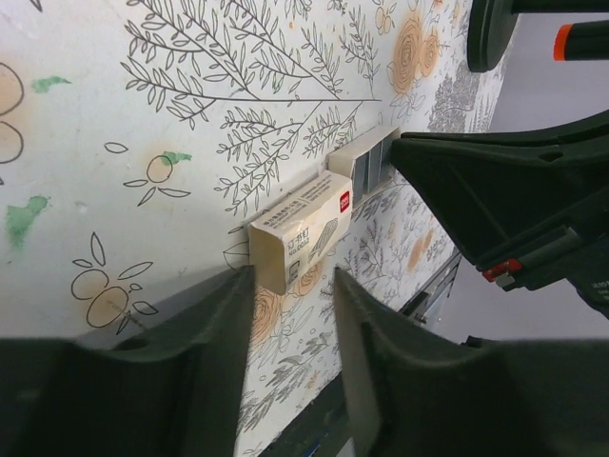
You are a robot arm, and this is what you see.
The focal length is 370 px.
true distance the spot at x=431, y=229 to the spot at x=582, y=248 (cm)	25.5
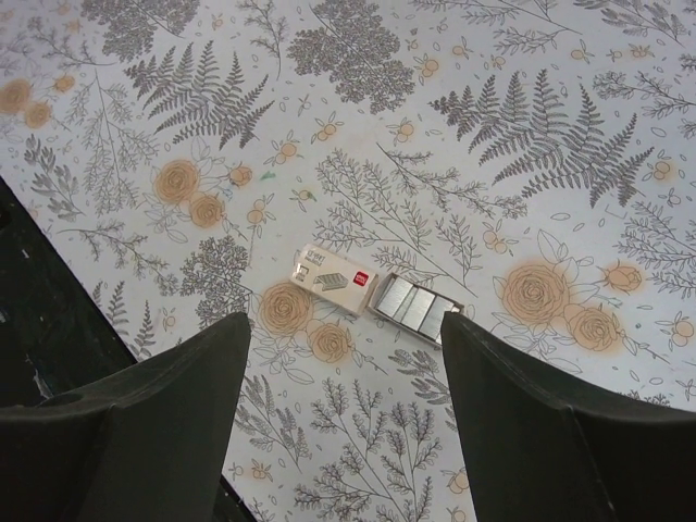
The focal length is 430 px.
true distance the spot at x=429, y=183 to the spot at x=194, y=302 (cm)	19.7
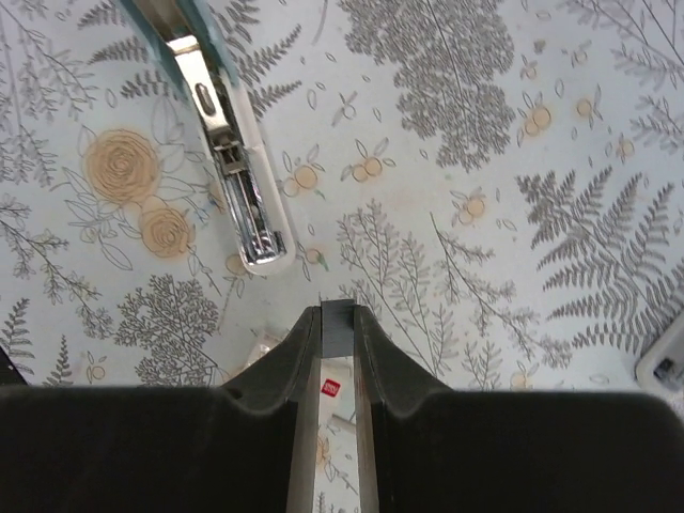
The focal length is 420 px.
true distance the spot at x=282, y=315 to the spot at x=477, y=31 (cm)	18.5
